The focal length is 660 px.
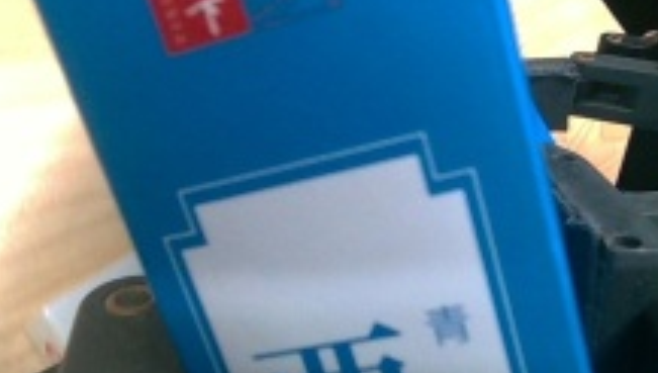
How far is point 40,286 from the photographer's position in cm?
15.1

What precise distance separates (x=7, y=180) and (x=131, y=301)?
0.320 ft

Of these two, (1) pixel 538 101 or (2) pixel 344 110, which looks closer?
(2) pixel 344 110

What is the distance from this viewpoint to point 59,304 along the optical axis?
14.9 centimetres

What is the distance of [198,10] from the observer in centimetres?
5.0

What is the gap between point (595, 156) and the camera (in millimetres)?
341

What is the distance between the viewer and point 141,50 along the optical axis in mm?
52

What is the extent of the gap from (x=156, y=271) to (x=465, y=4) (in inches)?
1.37

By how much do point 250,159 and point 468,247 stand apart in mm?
20

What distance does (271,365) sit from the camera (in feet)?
0.201

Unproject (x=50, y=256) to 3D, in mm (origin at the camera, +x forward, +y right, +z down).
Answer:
(155, -66, 16)

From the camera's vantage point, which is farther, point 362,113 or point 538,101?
point 538,101

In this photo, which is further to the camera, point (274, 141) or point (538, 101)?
point (538, 101)

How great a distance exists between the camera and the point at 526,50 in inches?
13.78

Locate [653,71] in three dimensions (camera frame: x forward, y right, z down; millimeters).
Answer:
(209, 104, -37)

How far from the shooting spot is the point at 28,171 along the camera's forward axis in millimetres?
160

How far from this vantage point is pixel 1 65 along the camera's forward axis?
0.167 m

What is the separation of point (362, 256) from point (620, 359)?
4.3 cm

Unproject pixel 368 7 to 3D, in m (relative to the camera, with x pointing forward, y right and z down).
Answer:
(0.050, 0.003, -0.014)

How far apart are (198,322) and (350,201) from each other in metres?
0.018
